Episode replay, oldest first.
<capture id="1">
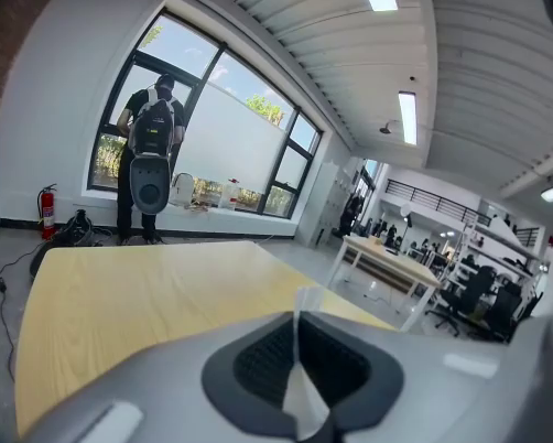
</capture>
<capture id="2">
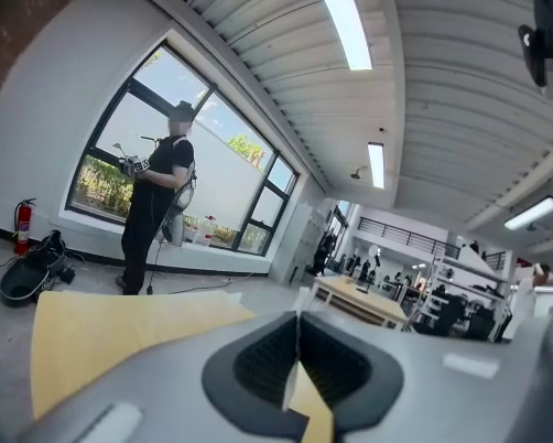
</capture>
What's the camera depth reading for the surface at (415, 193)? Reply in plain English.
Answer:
That's 9.1 feet.
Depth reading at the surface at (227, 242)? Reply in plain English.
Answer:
Close to 10.0 feet.
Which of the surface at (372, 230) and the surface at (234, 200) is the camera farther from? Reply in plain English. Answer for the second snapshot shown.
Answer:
The surface at (372, 230) is more distant.
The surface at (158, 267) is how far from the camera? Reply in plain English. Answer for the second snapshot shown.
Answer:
Looks like 6.2 feet.
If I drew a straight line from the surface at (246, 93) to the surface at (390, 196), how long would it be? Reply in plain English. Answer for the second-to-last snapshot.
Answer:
About 16.2 feet apart.
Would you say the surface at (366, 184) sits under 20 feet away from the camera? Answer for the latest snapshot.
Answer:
Yep
